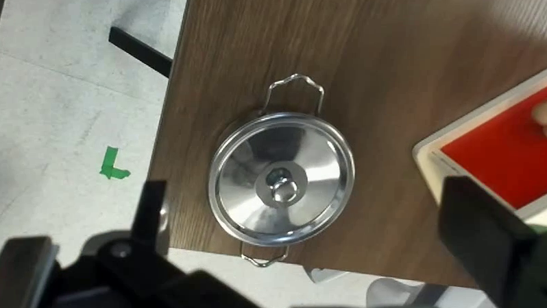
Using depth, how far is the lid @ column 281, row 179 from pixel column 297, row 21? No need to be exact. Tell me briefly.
10 centimetres or so.
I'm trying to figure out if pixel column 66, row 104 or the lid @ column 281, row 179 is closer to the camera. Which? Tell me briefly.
The lid @ column 281, row 179 is nearer the lens.
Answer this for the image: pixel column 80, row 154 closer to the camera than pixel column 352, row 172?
No.
